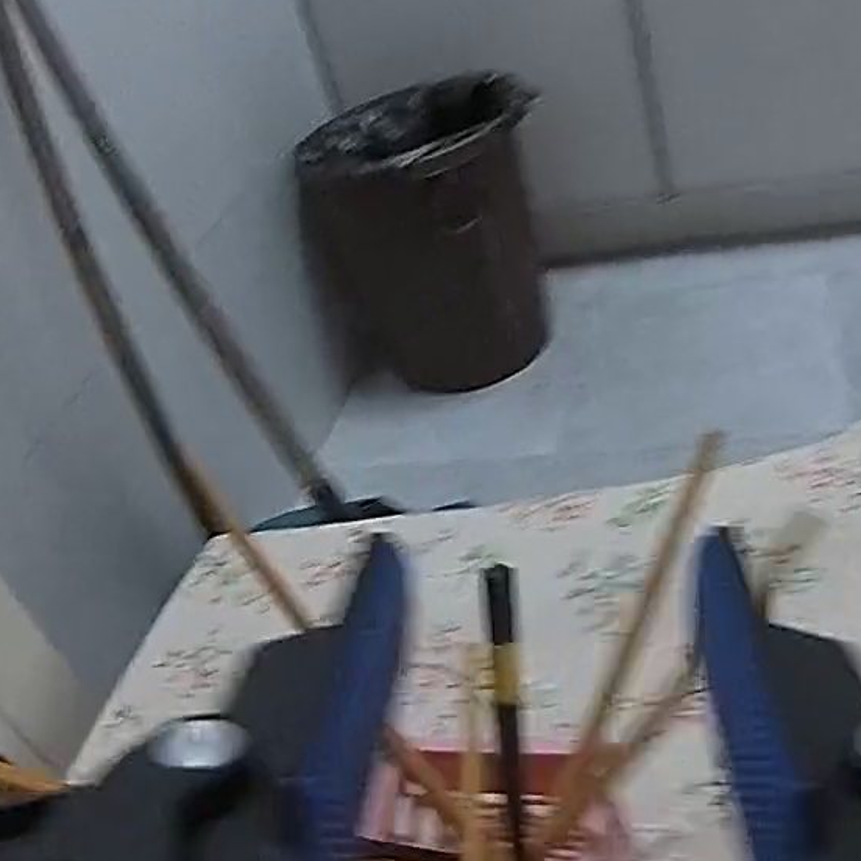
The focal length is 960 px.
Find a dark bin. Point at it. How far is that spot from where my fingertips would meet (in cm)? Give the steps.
Where the fingertips would meet: at (560, 589), depth: about 12.9 cm
Dark bin: at (409, 186), depth: about 95.3 cm
Forward = object depth - fingertip depth = 95.3 - 12.9 = 82.4 cm
Right of the fingertips: about -14.5 cm
Down from the fingertips: about -17.5 cm
Distance = sqrt(forward^2 + right^2 + down^2) = sqrt(82.4^2 + (-14.5)^2 + (-17.5)^2) = 85.5 cm
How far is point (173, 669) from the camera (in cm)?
47.6
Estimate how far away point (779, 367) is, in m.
1.019
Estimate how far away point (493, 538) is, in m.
0.494
